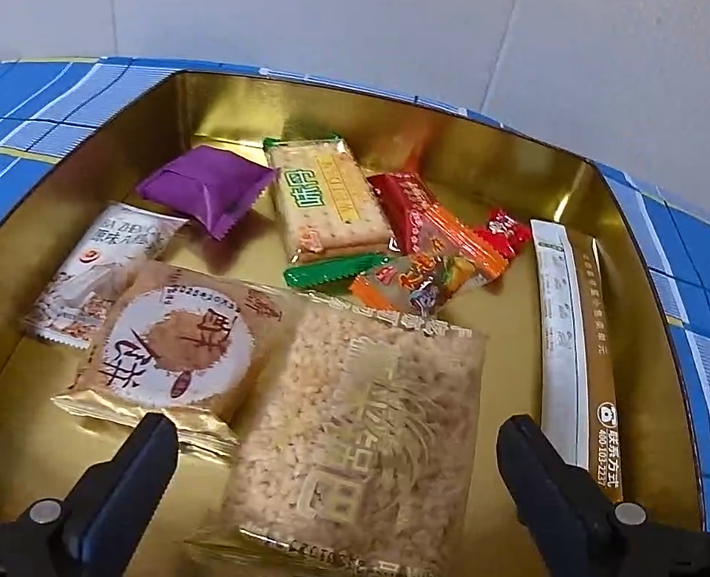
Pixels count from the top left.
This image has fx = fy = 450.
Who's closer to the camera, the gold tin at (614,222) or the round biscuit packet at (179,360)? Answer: the round biscuit packet
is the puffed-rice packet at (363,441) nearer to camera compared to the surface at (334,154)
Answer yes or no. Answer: yes
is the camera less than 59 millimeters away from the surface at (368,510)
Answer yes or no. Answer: no
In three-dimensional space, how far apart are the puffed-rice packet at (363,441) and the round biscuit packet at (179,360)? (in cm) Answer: 7.0 centimeters
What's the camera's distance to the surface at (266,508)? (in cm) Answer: 12.3 centimeters
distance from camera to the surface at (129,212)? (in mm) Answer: 211 millimeters
